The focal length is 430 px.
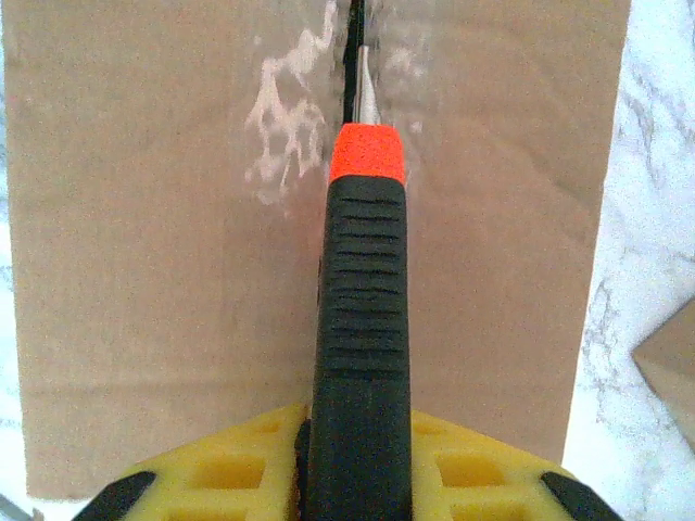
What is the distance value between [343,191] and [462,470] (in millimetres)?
51

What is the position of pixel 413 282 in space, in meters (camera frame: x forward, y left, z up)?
(0.106, -0.016, -0.005)

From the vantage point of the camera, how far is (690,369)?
11.00 inches

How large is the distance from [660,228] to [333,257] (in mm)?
336

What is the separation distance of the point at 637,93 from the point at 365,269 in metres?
0.319

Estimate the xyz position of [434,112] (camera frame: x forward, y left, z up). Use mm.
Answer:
(94, -19, 34)

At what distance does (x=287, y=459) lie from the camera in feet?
0.228

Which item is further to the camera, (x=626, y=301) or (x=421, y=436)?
(x=626, y=301)

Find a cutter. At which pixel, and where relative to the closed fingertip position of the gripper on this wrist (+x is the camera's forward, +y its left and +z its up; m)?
[358,327], offset (-0.031, -0.001, 0.027)

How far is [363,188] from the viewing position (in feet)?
0.228

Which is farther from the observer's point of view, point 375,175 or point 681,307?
point 681,307

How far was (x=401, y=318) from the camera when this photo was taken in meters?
0.064

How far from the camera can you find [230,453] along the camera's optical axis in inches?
2.81

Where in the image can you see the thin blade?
(364, 76)

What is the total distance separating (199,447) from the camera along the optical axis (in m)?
0.072

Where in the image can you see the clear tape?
(285, 124)

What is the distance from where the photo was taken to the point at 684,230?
0.313 metres

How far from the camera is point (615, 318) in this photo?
0.313 m

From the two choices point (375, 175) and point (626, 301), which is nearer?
point (375, 175)
